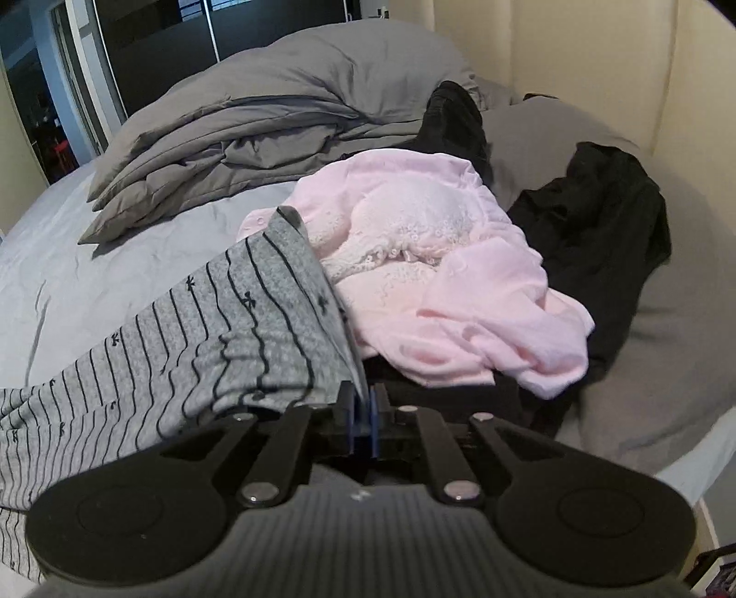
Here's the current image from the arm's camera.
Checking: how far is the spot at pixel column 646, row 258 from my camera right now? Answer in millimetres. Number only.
247
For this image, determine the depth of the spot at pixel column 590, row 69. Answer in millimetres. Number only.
453
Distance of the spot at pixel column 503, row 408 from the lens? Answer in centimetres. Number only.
18.7
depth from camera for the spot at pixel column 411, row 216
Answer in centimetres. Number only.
31.6
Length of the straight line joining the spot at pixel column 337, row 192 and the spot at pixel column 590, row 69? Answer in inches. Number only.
24.0
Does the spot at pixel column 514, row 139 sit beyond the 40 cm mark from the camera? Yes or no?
Yes.
